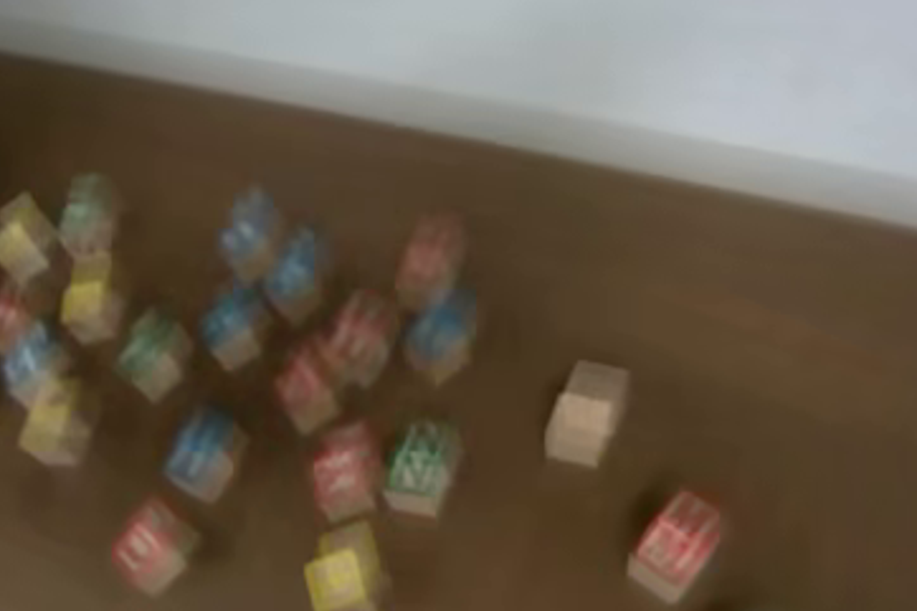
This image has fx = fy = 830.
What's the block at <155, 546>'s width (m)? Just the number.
0.048
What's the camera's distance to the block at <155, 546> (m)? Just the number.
0.500
